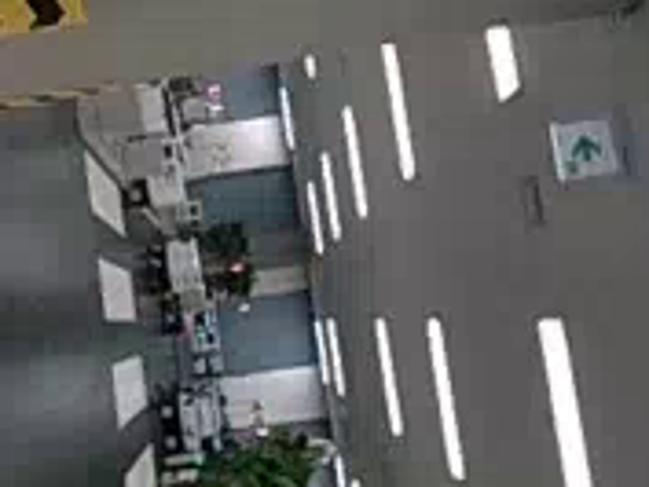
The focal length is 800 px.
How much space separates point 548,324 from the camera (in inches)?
169.43

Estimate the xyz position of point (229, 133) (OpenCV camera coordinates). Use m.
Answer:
(-1.368, -1.539, 11.105)

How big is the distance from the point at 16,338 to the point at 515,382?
2.905m

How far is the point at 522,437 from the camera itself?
16.517 feet

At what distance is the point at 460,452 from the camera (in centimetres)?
640.8

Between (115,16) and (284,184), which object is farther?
(284,184)

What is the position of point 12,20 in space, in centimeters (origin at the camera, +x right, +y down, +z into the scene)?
(-90.9, -65.7, 220.4)

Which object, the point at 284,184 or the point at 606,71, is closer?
the point at 606,71

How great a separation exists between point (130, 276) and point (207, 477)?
2407 millimetres

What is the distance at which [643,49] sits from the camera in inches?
122.63

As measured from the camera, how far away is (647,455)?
354.4 cm

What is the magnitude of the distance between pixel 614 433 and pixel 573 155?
135.0cm

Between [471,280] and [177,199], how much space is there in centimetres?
482.7

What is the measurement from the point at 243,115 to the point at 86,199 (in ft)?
16.062

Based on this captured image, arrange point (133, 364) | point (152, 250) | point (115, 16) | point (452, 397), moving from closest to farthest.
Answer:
point (115, 16), point (452, 397), point (133, 364), point (152, 250)

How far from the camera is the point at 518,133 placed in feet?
14.407

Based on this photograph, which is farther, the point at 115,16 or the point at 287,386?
the point at 287,386

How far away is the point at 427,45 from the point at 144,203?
450.9cm

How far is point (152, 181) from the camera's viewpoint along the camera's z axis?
904.1 cm

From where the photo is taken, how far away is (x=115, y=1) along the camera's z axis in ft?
7.288

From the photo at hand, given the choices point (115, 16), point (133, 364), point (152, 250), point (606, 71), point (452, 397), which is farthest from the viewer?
point (152, 250)

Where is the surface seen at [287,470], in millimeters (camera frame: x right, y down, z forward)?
(-457, 2616, 9227)

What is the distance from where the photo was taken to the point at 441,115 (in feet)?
18.559
